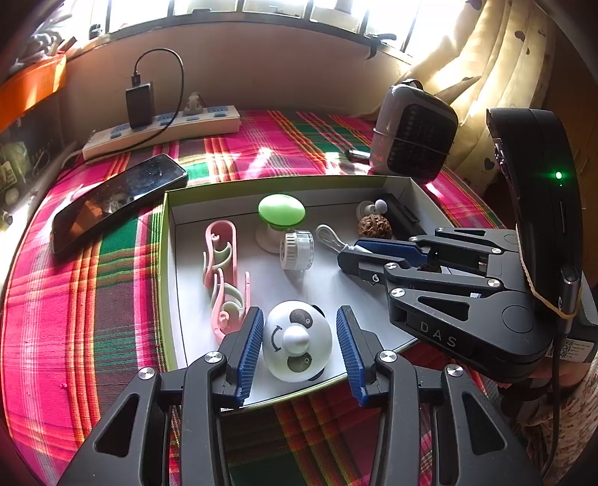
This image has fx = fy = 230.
- Where along the depth axis is pixel <314, 319>, counting from the camera? Answer in cm. Just the number.
= 11.0
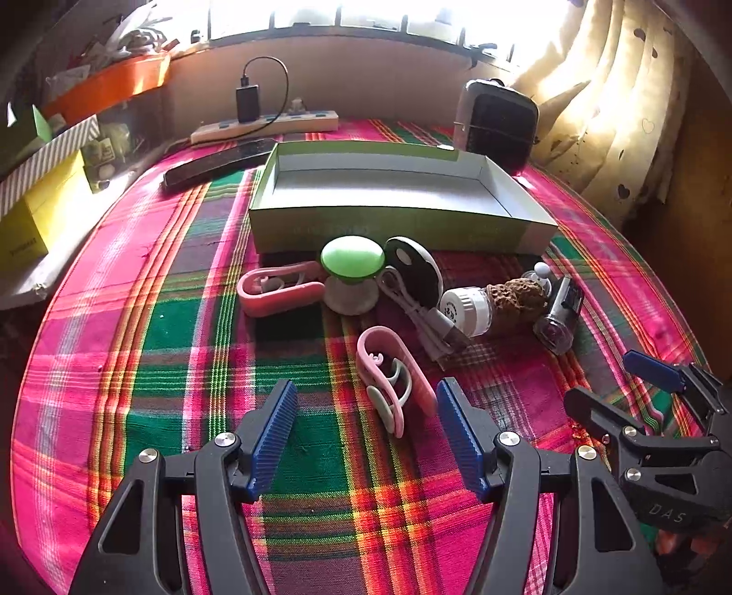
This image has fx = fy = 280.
- Where along the depth axis is pixel <263, 472>, counting from the camera? Answer in cm. Just the number.
= 7.0
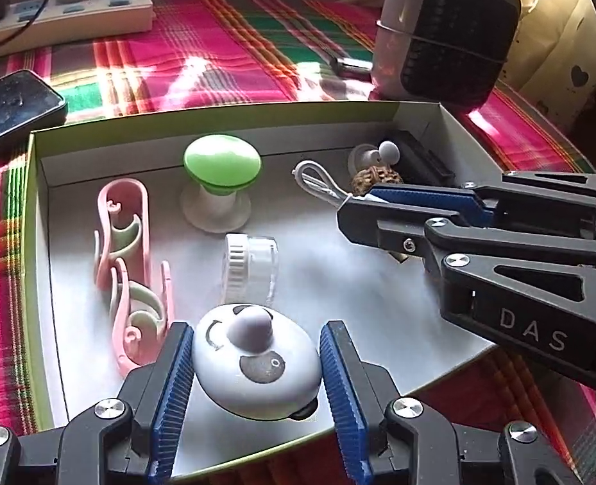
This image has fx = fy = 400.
- Where along the depth axis is pixel <345, 148>, counting from the camera? Answer in cm. Just the number.
= 23.6
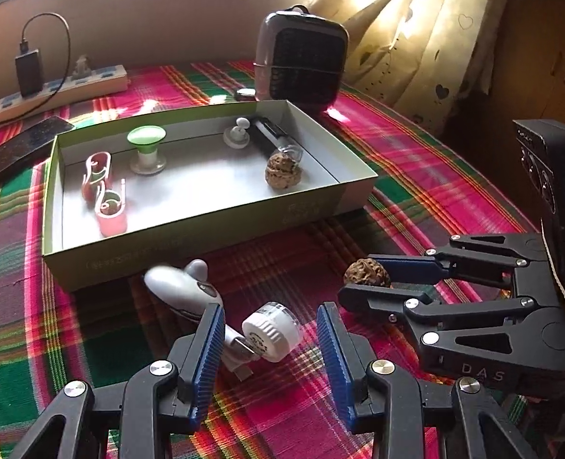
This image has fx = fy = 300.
- Where along the depth axis is pixel <318, 64>, counting from the camera? Answer in cm. Just the number.
= 32.8
